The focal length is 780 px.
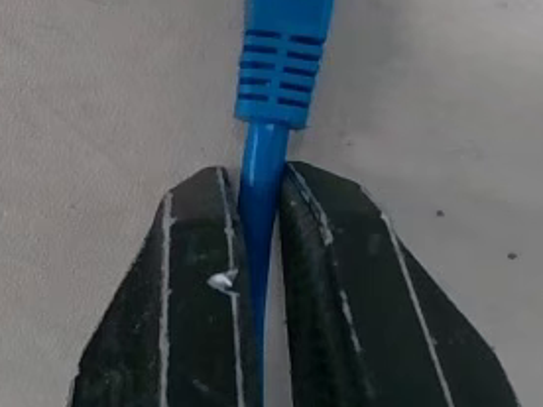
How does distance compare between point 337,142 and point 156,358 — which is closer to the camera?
point 156,358

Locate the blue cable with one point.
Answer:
[286, 12]

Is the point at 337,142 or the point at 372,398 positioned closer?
the point at 372,398

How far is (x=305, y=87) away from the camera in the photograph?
92 millimetres

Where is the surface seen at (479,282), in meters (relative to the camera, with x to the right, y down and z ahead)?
(0.026, 0.010, 0.104)

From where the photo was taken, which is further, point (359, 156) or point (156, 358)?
point (359, 156)

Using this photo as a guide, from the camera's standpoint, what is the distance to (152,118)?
0.331 ft

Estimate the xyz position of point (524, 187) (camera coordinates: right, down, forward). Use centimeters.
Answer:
(3.2, -0.2, 10.3)

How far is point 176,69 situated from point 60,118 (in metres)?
0.017

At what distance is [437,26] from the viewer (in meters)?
0.101

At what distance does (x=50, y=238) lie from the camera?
0.102 meters

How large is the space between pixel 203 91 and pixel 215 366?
45 millimetres

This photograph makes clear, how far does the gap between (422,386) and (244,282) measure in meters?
0.019

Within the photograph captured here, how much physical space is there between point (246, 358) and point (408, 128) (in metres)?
0.045

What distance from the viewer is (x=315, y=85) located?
102 mm

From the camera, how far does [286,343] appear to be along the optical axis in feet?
0.331

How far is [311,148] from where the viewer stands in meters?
0.102

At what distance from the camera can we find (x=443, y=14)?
0.101 meters
